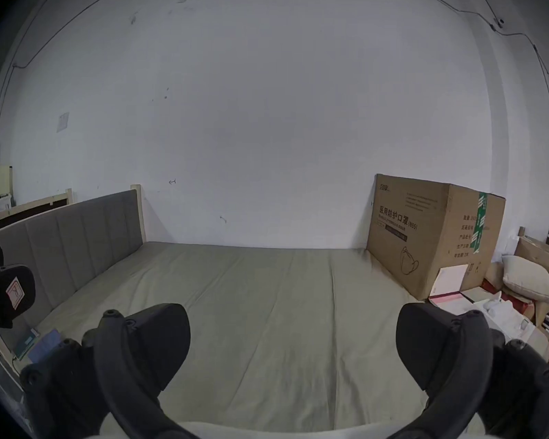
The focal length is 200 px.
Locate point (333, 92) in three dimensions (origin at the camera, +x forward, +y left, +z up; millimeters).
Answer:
(949, -331, 741)

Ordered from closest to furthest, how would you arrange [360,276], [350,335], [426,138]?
[350,335]
[360,276]
[426,138]

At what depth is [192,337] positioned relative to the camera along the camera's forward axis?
1.571 feet

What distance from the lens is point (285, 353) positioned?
0.450 metres

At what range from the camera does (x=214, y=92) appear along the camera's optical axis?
0.964 metres

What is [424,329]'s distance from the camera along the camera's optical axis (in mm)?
59

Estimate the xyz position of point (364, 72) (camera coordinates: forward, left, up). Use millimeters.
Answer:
(888, -537, 914)

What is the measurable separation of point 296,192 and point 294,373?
0.913 m

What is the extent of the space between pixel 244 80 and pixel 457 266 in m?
1.446

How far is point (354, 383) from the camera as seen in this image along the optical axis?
33.5 centimetres

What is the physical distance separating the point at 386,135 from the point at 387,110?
165mm

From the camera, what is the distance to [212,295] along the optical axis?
0.693 m

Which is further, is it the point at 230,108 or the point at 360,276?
the point at 230,108

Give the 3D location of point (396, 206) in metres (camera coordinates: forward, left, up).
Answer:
(0.879, -0.627, 0.065)

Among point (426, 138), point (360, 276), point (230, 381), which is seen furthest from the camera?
point (426, 138)

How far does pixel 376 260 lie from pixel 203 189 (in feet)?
3.604

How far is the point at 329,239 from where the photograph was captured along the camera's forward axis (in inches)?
46.60

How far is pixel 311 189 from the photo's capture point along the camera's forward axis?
3.640 feet

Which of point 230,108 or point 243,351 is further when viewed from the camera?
point 230,108

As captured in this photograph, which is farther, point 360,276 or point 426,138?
point 426,138

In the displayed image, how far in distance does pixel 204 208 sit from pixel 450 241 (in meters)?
1.273

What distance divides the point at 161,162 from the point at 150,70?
688 mm

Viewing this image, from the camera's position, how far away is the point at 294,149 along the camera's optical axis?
1051 millimetres
